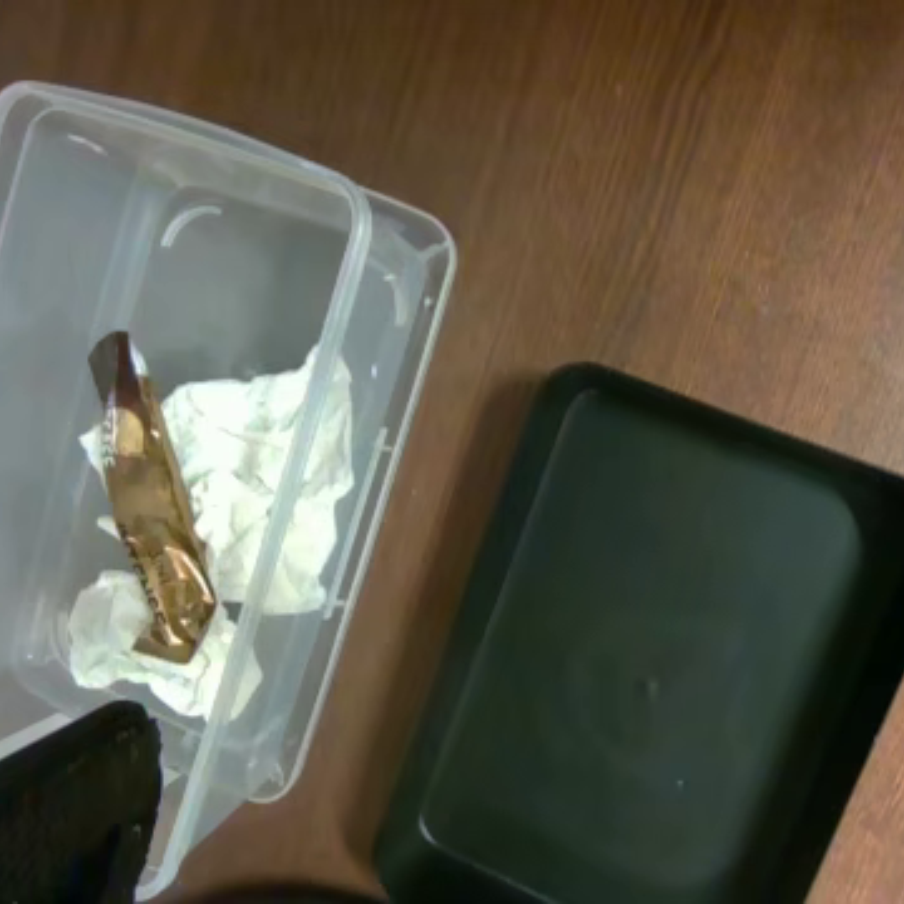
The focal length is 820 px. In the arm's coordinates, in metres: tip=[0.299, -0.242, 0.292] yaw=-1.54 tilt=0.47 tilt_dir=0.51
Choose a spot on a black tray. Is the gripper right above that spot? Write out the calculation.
Black tray: at (709, 573)
Spot straight below the gripper: (691, 517)
Gap right in the image ≈ 0.008 m
Gap up in the image ≈ -0.026 m
Image right, in the arm's axes = (cos(yaw), sin(yaw)) = (cos(-1.54), sin(-1.54)) = (0.031, -1.000)
Image up, in the arm's axes = (-sin(yaw), cos(yaw)) = (1.000, 0.031)
Move = gap right × image right + gap up × image up = 0.008 × (0.031, -1.000) + (-0.026) × (1.000, 0.031) = (-0.026, -0.009) m
New position = tip + move = (0.299, -0.242) + (-0.026, -0.009) = (0.273, -0.251) m
Distance to move = √((-0.026)² + (-0.009)²) = 0.028 m
Lined up (within 0.02 m)? 0.028 ≥ 0.02, so no
